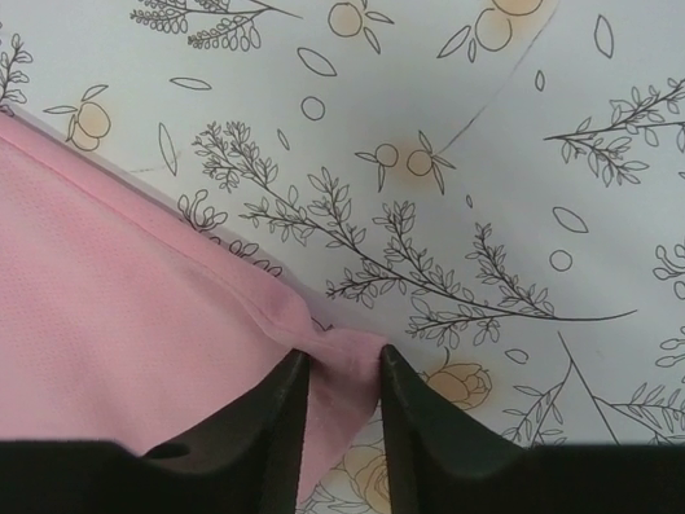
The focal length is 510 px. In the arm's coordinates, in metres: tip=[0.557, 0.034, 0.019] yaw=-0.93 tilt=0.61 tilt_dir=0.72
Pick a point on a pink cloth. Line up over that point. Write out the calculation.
Pink cloth: pixel (92, 320)
Spot straight below the gripper: (342, 354)
Error right in the picture ≈ -0.078 m
Error up in the picture ≈ 0.008 m
Picture right, in the arm's axes = (cos(yaw), sin(yaw)) = (cos(-0.93), sin(-0.93)) = (0.598, -0.802)
Picture up, in the arm's axes = (-sin(yaw), cos(yaw)) = (0.802, 0.598)
Move = error right × picture right + error up × picture up = -0.078 × (0.598, -0.802) + 0.008 × (0.802, 0.598) = (-0.040, 0.067) m
Goal = tip + move = (0.557, 0.034) + (-0.040, 0.067) = (0.517, 0.101) m
Distance to move = √((-0.040)² + 0.067²) = 0.078 m
Lined up already (within 0.02 m)? 0.078 ≥ 0.02, so no
